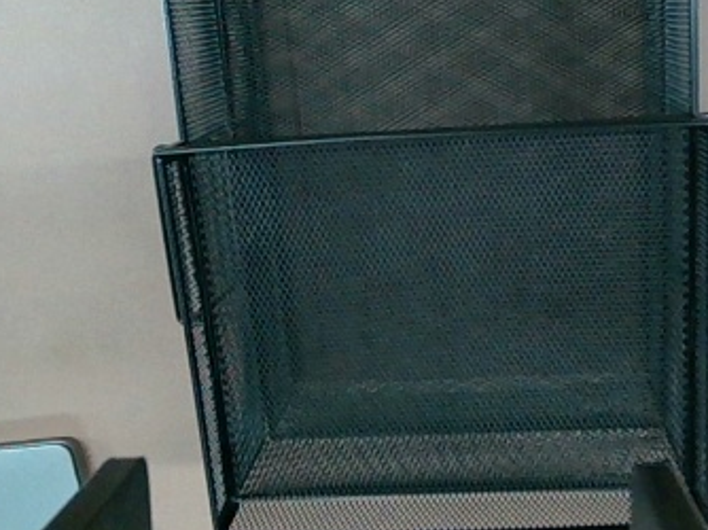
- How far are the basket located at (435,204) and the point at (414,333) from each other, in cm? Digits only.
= 8.8
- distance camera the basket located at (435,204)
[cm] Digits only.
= 51.2
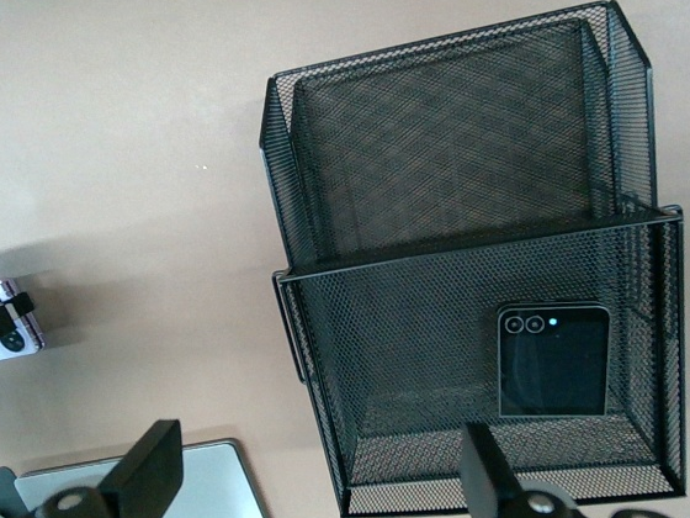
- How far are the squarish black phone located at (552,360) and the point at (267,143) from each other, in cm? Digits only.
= 24.2
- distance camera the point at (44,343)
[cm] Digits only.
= 54.7
